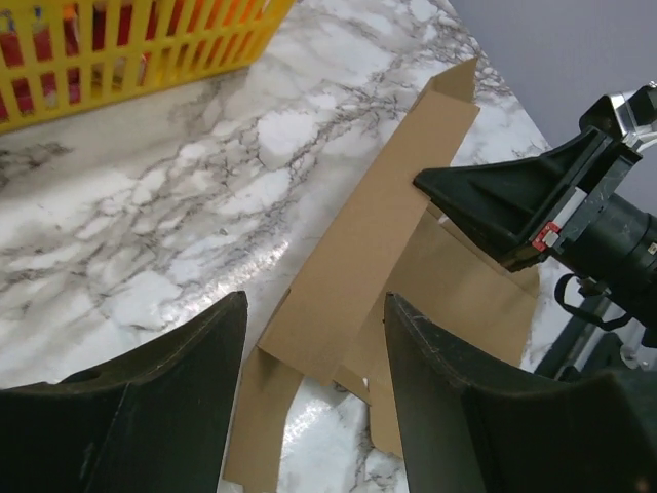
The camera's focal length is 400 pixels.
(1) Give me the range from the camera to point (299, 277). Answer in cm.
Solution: 24.5 centimeters
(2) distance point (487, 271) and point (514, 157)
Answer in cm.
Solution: 19.5 centimeters
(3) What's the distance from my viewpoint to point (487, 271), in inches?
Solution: 16.6 inches
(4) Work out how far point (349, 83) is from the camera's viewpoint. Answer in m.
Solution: 0.431 meters
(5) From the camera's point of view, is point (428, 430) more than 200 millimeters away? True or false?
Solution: false
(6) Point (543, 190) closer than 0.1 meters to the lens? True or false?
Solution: false
